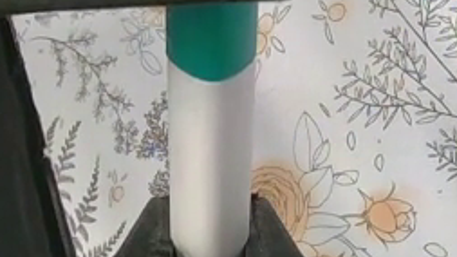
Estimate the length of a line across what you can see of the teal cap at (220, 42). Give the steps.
Physical span ≈ 1.2 cm
Opposite edges: (167, 42), (255, 42)
Span in the image = 255 − 167 = 88 px
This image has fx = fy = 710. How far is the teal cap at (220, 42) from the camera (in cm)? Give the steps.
Depth = focal length × physical span / span in the image = 710 × 1.2 / 88 = 9.7 cm
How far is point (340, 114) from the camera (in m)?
0.283
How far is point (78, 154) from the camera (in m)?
0.381
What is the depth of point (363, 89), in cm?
27.9
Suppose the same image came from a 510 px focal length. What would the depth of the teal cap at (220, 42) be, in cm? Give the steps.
Depth = focal length × physical span / span in the image = 510 × 1.2 / 88 = 7.0 cm
